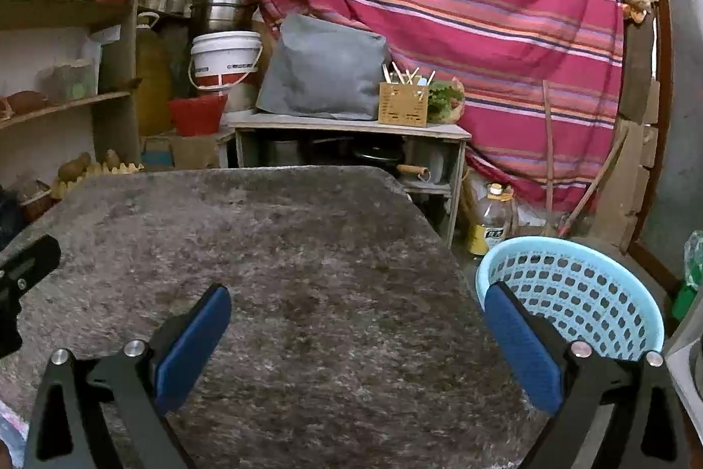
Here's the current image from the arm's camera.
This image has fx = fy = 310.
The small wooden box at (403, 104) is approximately 6 inches in width.
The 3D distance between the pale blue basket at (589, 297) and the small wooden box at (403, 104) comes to 29 inches.
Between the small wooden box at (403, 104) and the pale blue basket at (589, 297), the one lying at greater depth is the small wooden box.
